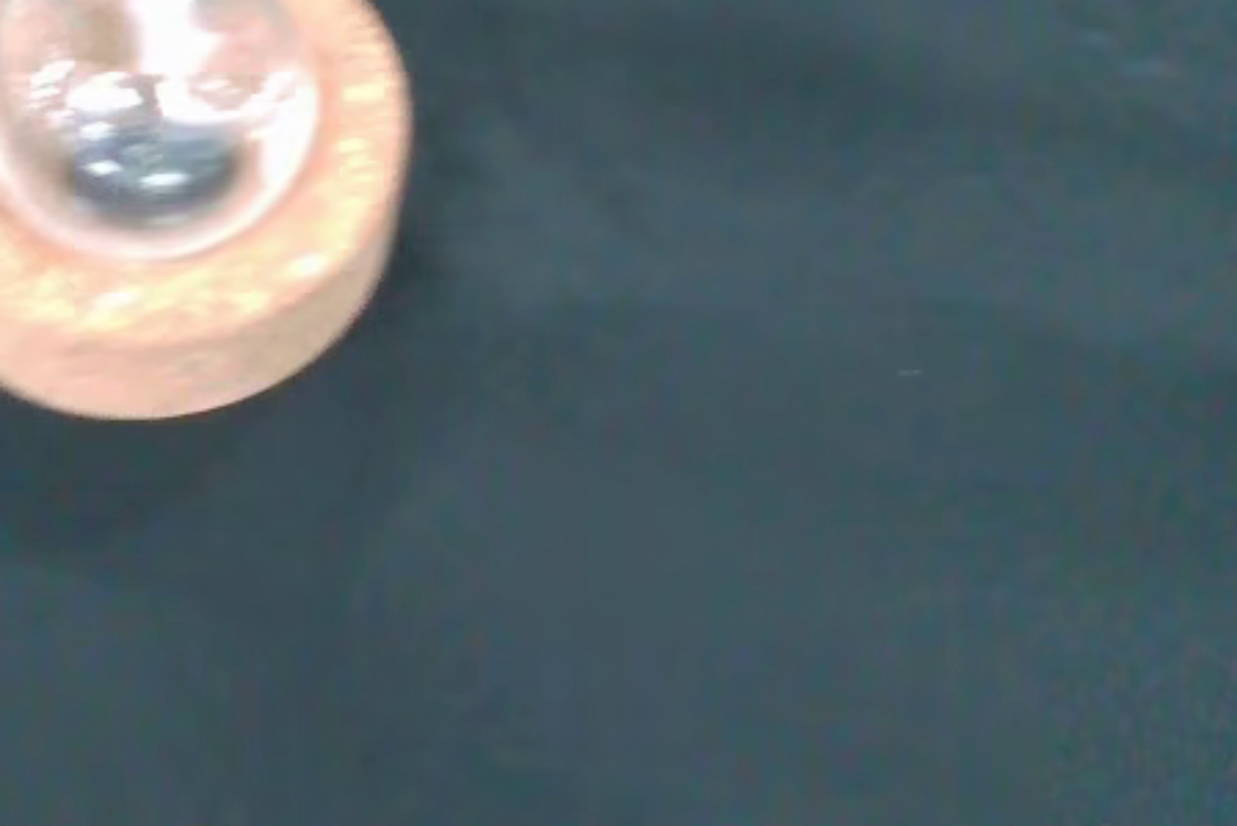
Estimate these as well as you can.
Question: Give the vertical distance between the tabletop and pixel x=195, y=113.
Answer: It's 4.1 cm up.

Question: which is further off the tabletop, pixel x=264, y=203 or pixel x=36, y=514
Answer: It's pixel x=264, y=203.

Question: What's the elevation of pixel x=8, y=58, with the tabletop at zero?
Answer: Its height is 3.7 cm.

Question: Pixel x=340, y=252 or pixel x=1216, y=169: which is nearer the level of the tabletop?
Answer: Pixel x=1216, y=169 is lower.

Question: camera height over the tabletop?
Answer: The camera is at 25.0 cm.

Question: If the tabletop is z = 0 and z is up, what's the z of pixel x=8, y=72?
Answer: It's 3.7 cm up.

